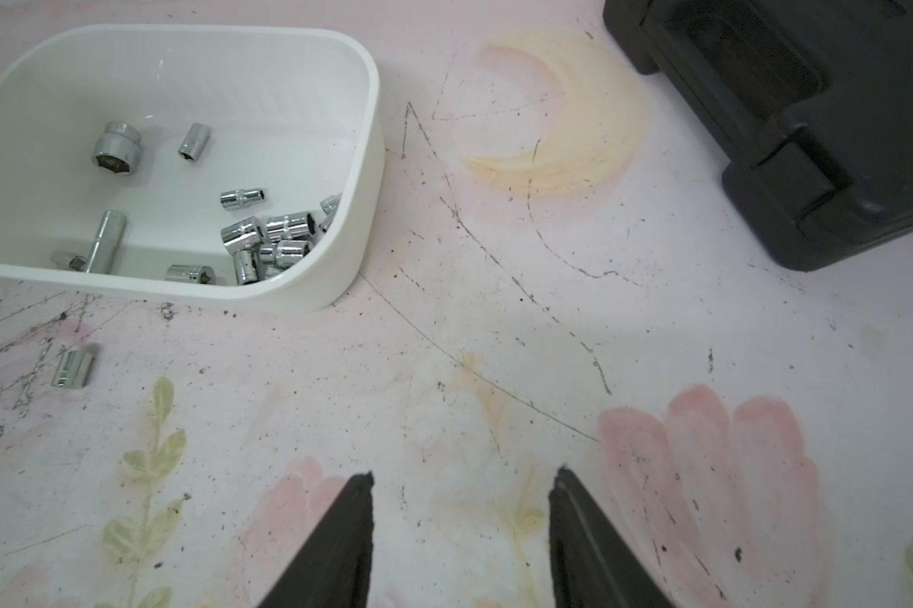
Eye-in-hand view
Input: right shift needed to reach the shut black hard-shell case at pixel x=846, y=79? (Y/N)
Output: Y
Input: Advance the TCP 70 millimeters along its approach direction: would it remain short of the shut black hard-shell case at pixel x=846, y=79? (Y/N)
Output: Y
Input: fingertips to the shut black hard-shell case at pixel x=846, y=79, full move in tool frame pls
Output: right by 201 millimeters, up by 80 millimeters and forward by 161 millimeters
